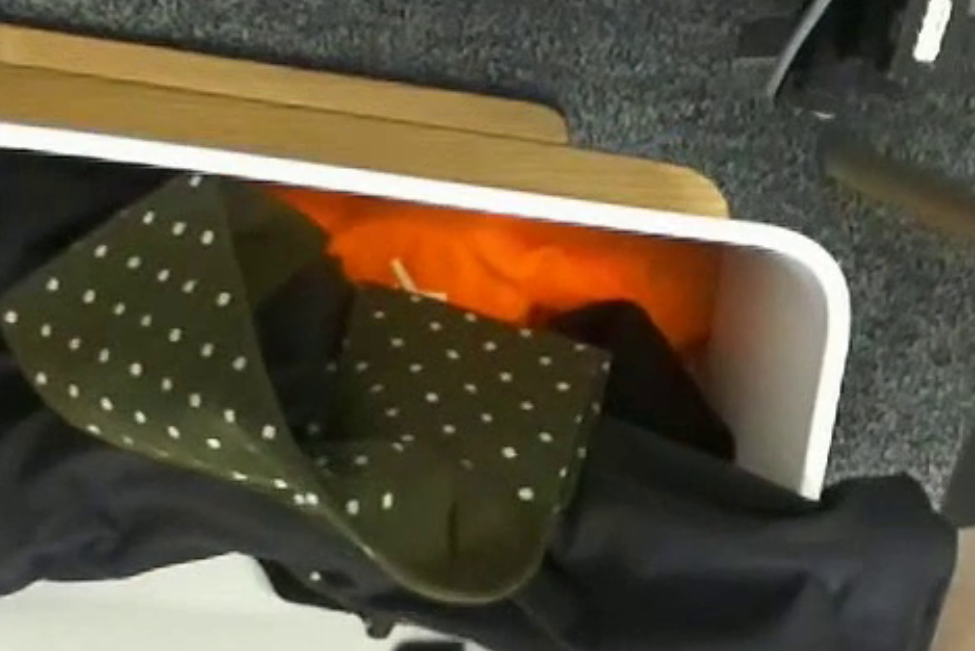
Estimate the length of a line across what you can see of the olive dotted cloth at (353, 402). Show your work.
True size ~ 17.2 cm
Opposite edges: (55, 259), (570, 507)
Size in pixels = sqrt((570 - 55)**2 + (507 - 259)**2) = 572 px
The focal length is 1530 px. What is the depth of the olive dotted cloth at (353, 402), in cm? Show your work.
Depth = focal length * true size / size in pixels = 1530 * 17.2 / 572 = 46.0 cm
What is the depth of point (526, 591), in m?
0.48
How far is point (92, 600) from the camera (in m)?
0.60
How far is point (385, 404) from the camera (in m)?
0.47
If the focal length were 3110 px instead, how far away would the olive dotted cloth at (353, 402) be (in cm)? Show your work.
Depth = focal length * true size / size in pixels = 3110 * 17.2 / 572 = 93.5 cm
